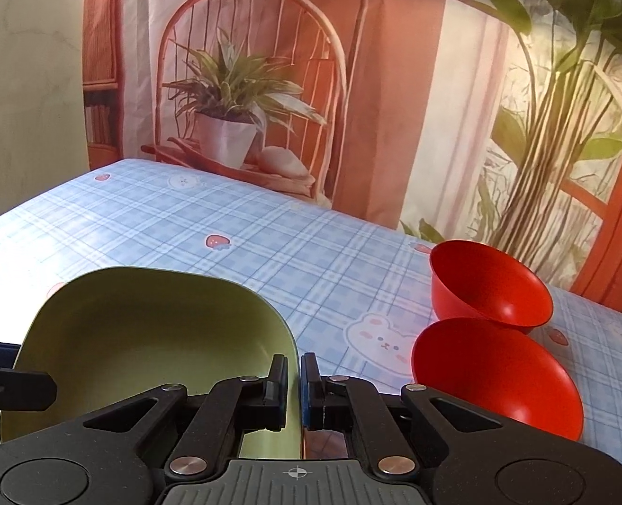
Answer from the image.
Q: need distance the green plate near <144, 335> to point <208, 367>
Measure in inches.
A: 1.5 in
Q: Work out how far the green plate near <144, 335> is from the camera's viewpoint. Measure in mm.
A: 167 mm
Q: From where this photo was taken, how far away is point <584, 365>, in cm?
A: 25.6 cm
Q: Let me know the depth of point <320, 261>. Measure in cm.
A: 34.7 cm
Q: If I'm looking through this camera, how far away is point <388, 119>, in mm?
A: 477 mm
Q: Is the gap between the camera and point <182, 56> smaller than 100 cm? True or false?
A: True
